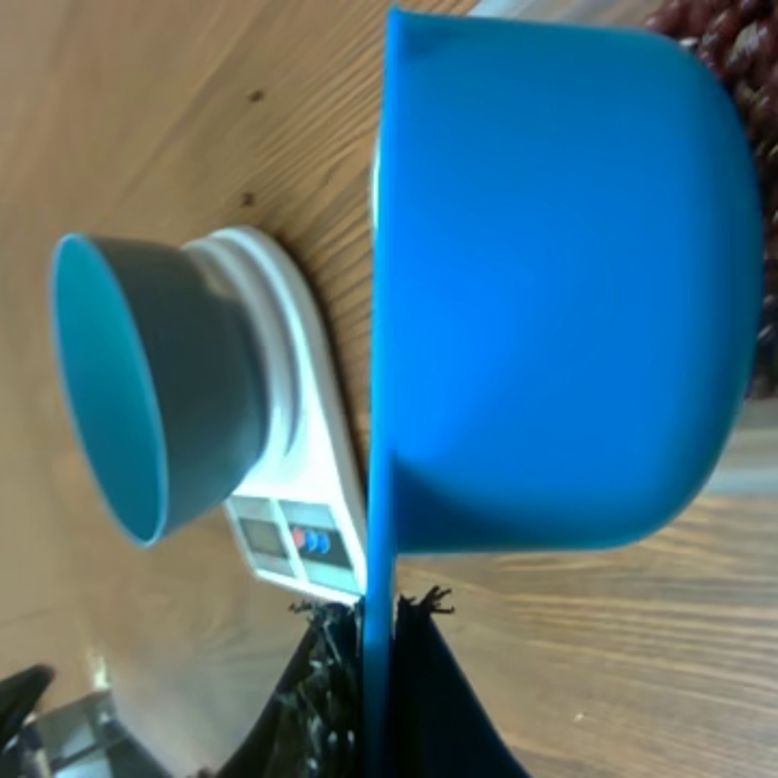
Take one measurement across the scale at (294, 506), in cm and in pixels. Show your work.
Real span ≈ 21.6 cm
Edge pixels: (251, 231), (309, 596)
Span in the image = √((309 − 251)² + (596 − 231)²) = 370 px
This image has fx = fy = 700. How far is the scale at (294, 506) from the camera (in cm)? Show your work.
Depth = focal length × real span ÷ span in the image = 700 × 21.6 ÷ 370 = 40.9 cm
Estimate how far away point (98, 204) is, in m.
0.63
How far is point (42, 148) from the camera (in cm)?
74.5
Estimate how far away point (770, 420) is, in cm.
15.2
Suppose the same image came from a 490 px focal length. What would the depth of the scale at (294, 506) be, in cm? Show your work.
Depth = focal length × real span ÷ span in the image = 490 × 21.6 ÷ 370 = 28.6 cm
